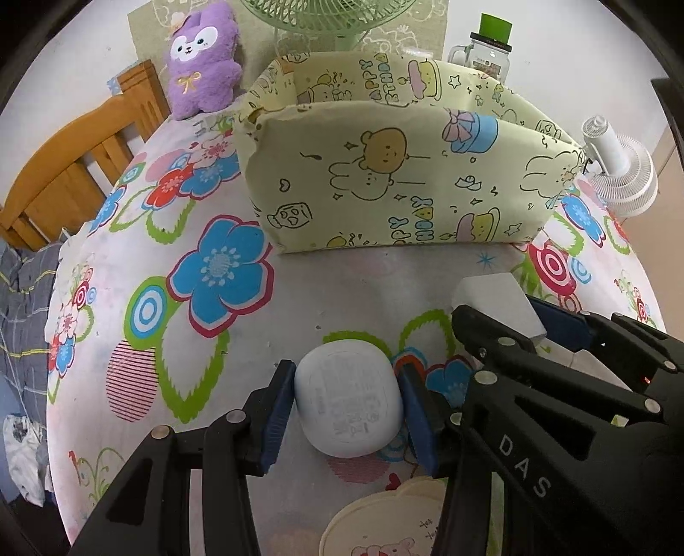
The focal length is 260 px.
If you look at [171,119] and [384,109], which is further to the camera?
[171,119]

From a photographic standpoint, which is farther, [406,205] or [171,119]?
[171,119]

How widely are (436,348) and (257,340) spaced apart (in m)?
0.102

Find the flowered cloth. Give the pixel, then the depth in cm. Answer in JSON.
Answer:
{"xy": [180, 240], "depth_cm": 17.9}

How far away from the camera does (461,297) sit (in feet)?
0.446

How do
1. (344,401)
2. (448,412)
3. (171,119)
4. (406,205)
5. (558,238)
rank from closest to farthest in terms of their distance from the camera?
1. (448,412)
2. (344,401)
3. (406,205)
4. (558,238)
5. (171,119)

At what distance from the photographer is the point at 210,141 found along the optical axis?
253mm

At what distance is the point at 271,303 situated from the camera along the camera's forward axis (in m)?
0.153

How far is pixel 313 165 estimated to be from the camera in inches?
4.04

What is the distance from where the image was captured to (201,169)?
0.731 ft

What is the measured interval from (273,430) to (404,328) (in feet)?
0.310

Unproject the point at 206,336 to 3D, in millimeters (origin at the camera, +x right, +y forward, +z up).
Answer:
(-85, 144, -23)

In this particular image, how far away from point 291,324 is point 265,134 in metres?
0.101

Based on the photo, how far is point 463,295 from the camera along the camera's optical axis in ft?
0.436

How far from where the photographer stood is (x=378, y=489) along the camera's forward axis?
107 millimetres

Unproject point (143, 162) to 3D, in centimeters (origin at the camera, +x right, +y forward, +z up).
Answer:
(-28.4, 25.0, 19.3)

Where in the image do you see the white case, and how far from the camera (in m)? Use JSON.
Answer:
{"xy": [349, 400], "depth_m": 0.100}

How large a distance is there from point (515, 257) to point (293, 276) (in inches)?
6.49

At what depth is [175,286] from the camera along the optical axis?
0.159 metres
